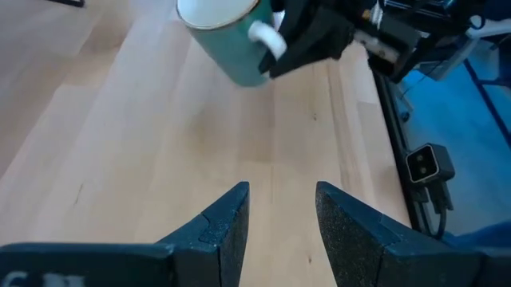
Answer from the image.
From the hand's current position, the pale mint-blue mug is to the left.
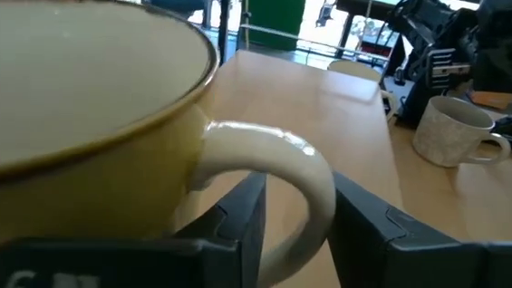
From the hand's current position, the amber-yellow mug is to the left.
